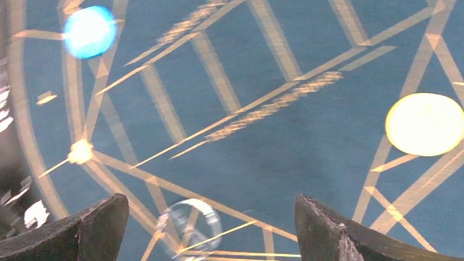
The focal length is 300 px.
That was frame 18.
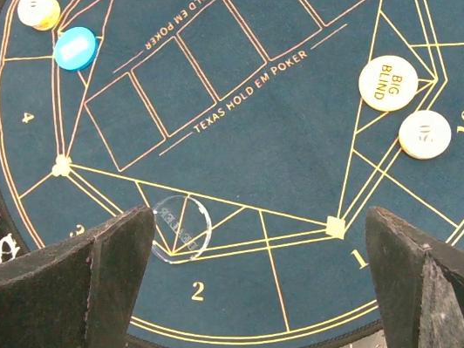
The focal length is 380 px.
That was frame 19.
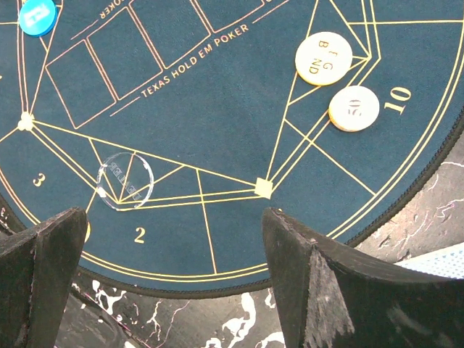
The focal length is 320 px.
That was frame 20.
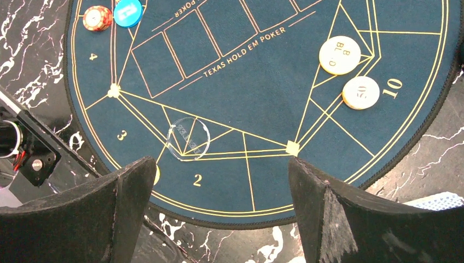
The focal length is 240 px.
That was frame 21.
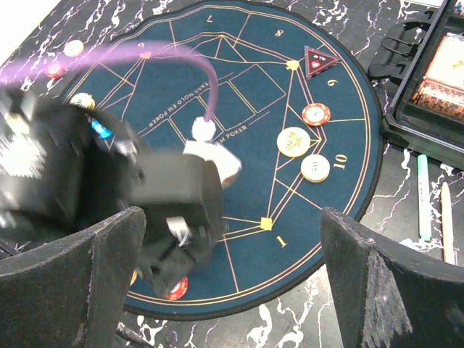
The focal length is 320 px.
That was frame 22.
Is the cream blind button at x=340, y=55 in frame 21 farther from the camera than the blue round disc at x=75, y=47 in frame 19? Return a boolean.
false
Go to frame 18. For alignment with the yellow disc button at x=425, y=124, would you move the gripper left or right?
right
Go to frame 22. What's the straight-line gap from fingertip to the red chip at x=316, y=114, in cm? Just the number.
38.3
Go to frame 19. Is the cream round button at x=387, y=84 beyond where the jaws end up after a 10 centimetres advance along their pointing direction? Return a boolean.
true
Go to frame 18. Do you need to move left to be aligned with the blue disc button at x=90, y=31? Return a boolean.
true
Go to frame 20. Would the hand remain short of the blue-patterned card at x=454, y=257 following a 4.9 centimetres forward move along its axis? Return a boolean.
false
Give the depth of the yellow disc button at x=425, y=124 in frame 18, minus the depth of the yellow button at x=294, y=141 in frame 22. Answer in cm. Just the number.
-24.3
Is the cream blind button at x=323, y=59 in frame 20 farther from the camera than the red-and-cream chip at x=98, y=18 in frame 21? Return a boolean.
false
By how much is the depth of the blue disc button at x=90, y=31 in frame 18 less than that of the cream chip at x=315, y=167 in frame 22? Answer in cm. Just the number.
14.9
